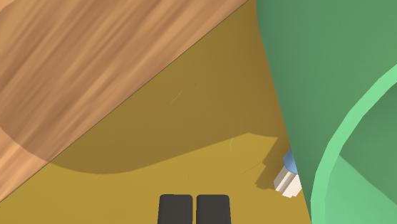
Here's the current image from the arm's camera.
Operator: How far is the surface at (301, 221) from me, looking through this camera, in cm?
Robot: 25.9 cm
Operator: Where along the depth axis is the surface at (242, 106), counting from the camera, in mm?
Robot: 216 mm
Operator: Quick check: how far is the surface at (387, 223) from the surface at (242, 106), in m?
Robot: 0.091 m
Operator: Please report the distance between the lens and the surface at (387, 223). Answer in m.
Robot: 0.141 m
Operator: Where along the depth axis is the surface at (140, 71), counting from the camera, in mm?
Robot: 207 mm
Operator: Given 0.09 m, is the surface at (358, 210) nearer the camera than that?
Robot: no
